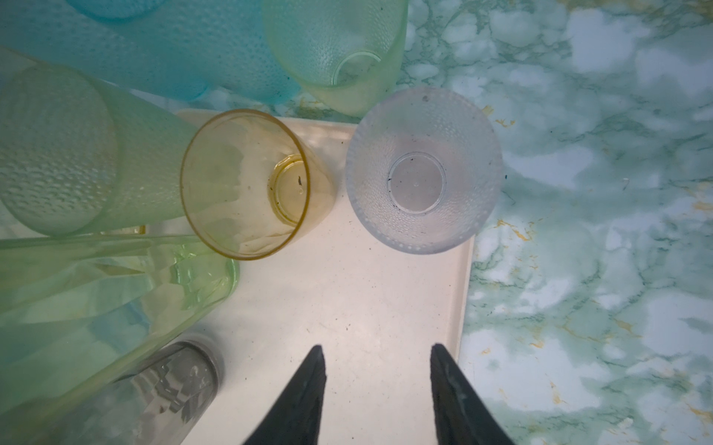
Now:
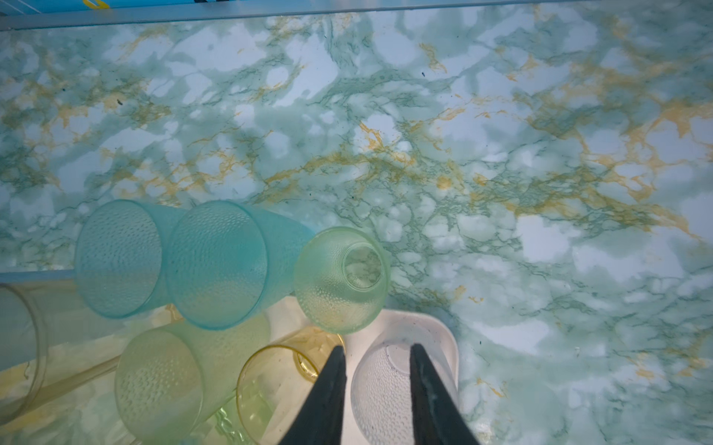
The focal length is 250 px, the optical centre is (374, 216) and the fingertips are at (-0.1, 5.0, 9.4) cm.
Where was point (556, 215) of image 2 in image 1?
[622, 8]
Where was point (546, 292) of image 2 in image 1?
[596, 111]
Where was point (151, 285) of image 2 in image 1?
out of view
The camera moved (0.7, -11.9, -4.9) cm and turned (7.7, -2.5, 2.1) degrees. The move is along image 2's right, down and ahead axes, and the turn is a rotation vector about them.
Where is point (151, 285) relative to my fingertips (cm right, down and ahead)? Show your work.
Match in image 1: out of view, so can't triangulate
Depth ≈ 17.2 cm
Right of the camera ≈ -15.5 cm
Down from the camera ≈ 4.5 cm
From the fingertips = (right, down, depth) - fingertips = (-15.5, 4.5, 17.2) - (-0.1, 5.0, 9.4) = (-15.4, -0.5, 7.8) cm
Between the fingers? no
